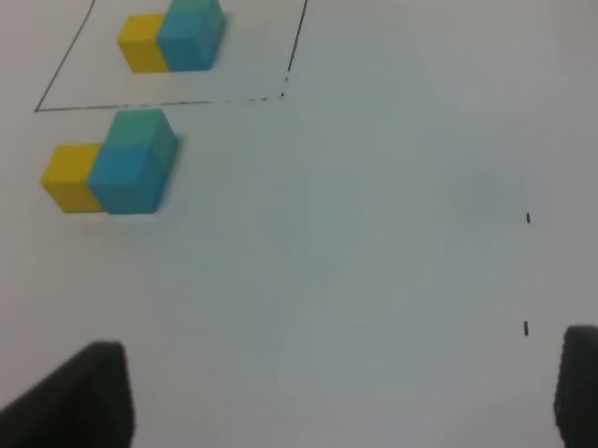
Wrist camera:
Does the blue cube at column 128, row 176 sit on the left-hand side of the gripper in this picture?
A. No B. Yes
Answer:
B
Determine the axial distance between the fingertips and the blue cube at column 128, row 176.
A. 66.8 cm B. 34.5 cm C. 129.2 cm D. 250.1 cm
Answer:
B
